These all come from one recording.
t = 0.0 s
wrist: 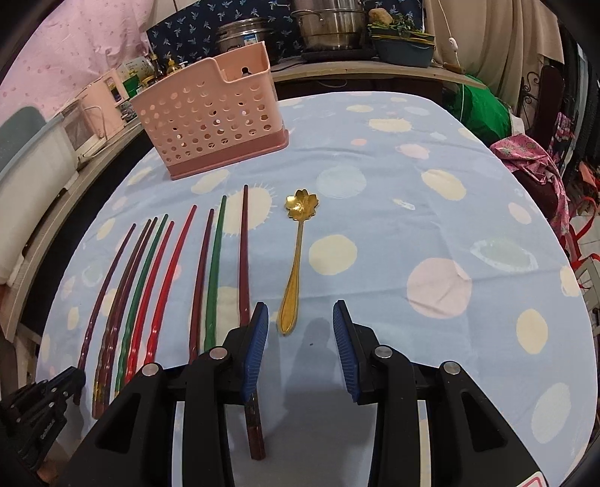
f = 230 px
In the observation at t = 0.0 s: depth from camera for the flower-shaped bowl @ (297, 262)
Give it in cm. Looks like 17 centimeters.
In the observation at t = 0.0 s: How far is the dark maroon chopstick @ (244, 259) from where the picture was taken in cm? 18 centimeters, roughly.
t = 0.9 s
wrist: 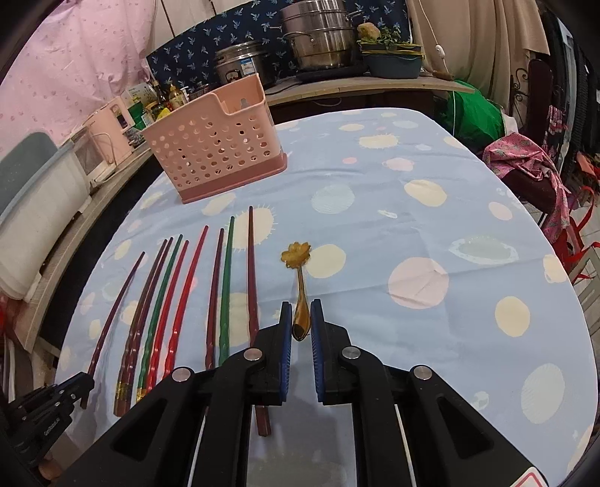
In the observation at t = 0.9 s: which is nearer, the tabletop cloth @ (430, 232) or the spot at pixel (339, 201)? The tabletop cloth @ (430, 232) is the nearer one.
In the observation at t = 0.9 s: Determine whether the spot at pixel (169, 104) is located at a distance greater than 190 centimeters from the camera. No.
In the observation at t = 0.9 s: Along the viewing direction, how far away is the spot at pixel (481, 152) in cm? Estimated at 72 centimeters.
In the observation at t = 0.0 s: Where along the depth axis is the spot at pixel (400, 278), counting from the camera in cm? 14 centimeters.
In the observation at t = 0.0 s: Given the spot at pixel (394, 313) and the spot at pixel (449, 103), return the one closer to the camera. The spot at pixel (394, 313) is closest.
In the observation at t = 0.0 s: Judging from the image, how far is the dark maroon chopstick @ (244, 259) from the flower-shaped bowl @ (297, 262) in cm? Roughly 4 centimeters in a straight line.
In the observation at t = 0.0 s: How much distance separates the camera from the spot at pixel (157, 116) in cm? 22 centimeters.
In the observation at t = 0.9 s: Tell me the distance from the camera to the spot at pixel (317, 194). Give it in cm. Roughly 26 centimeters from the viewpoint.
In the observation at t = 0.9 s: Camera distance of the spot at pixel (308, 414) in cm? The camera is 12 centimeters from the spot at pixel (308, 414).
